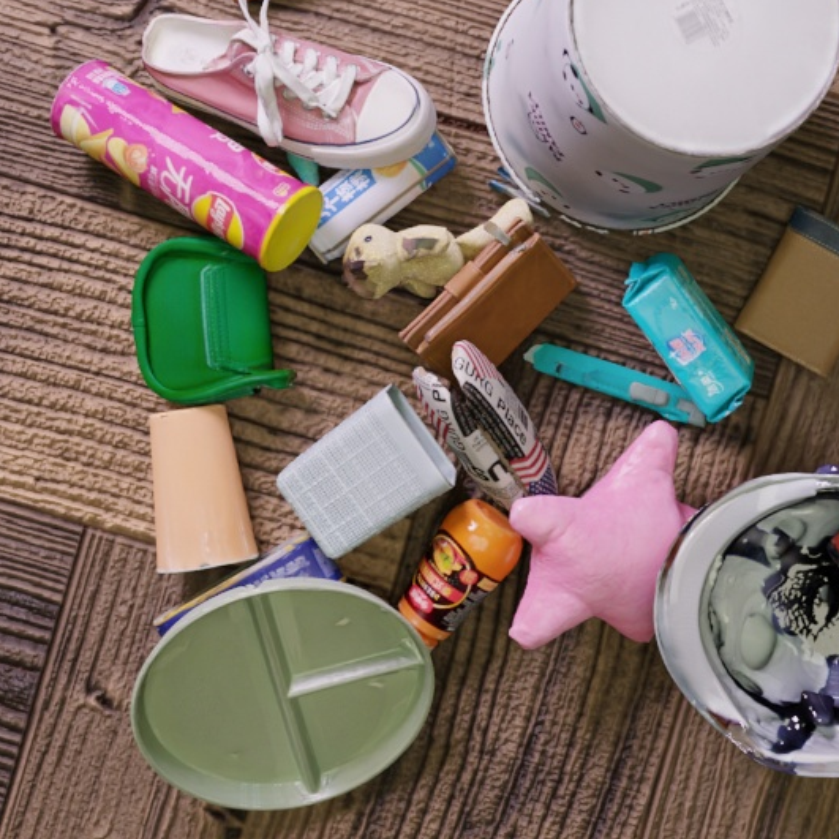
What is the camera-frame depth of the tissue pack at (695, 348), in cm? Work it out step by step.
Edge pixels: (635, 262), (738, 406)
True size across the view ~ 13.8 cm
Size in pixels = sqrt((738 - 635)**2 + (406 - 262)**2) = 177 px
Focal length ~ 1450 px
Depth = focal length * true size / size in pixels = 1450 * 13.8 / 177 = 113.1 cm
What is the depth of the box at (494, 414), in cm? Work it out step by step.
Edge pixels: (454, 342), (554, 494)
True size across the view ~ 13.9 cm
Size in pixels = sqrt((554 - 454)**2 + (494 - 342)**2) = 182 px
Depth = focal length * true size / size in pixels = 1450 * 13.9 / 182 = 110.7 cm
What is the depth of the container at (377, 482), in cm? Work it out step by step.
Edge pixels: (302, 522), (428, 430)
True size across the view ~ 12.2 cm
Size in pixels = sqrt((428 - 302)**2 + (522 - 430)**2) = 156 px
Depth = focal length * true size / size in pixels = 1450 * 12.2 / 156 = 113.4 cm
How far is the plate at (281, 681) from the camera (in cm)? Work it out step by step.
Edge pixels: (131, 696), (434, 696)
True size across the view ~ 23.1 cm
Size in pixels = 434 - 131 = 303 px
Depth = focal length * true size / size in pixels = 1450 * 23.1 / 303 = 110.5 cm
